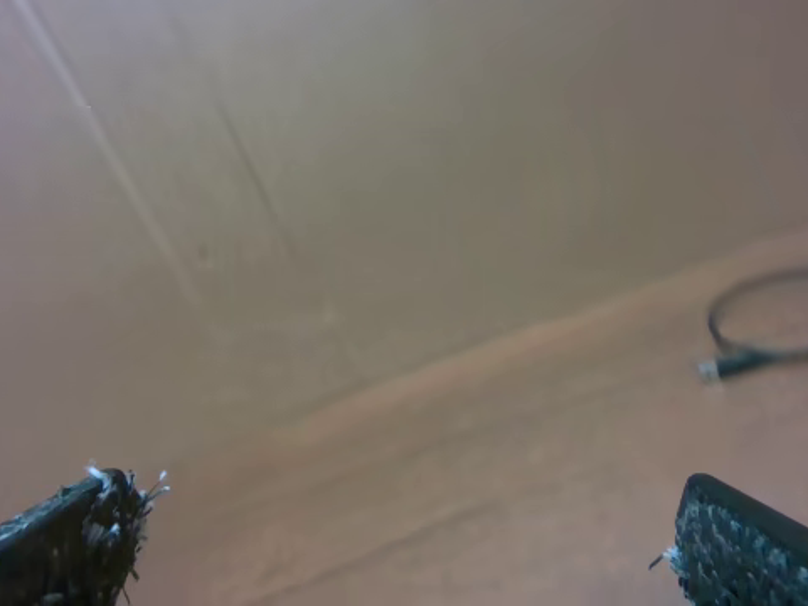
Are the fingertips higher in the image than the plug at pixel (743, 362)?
no
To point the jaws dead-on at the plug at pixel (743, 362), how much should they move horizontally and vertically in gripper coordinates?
right 0.243 m, down 0.138 m
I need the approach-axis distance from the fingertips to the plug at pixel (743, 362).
0.278 m
